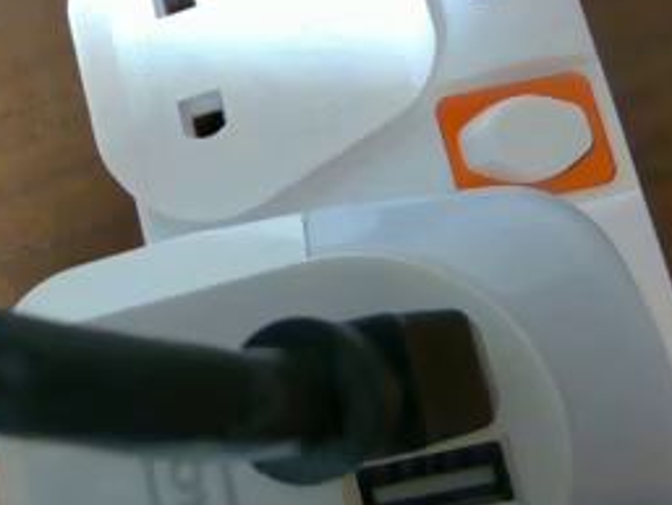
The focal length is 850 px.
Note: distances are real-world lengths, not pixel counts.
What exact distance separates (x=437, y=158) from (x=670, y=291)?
1.33 inches

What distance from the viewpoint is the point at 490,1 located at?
119 millimetres

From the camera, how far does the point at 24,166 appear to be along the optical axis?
5.79 inches

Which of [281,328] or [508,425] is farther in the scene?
[508,425]

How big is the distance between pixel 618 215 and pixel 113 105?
0.068m

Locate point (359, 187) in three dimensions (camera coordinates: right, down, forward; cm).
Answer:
(0.3, -0.8, 11.4)

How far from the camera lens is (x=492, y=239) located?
0.276 feet

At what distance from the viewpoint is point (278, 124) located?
0.114 m

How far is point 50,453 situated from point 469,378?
0.147 ft

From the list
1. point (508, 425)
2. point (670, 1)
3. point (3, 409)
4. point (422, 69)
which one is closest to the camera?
point (3, 409)

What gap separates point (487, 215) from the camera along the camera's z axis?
0.086 metres

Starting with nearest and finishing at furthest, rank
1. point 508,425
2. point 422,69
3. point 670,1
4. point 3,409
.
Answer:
point 3,409 < point 508,425 < point 422,69 < point 670,1

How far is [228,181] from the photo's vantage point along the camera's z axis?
4.49 inches

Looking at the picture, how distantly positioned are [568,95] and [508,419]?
5.7 centimetres

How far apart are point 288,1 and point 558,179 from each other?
42mm

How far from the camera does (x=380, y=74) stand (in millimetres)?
114

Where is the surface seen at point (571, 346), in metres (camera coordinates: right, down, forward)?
(0.020, 0.008, 0.080)

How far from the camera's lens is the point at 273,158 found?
4.49 inches

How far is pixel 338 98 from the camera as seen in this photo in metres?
0.114

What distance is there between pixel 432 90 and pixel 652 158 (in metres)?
0.043

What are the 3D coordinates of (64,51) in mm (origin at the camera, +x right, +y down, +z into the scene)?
(-49, -37, 149)

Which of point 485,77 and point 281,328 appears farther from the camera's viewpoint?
point 485,77

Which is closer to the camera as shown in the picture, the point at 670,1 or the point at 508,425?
the point at 508,425
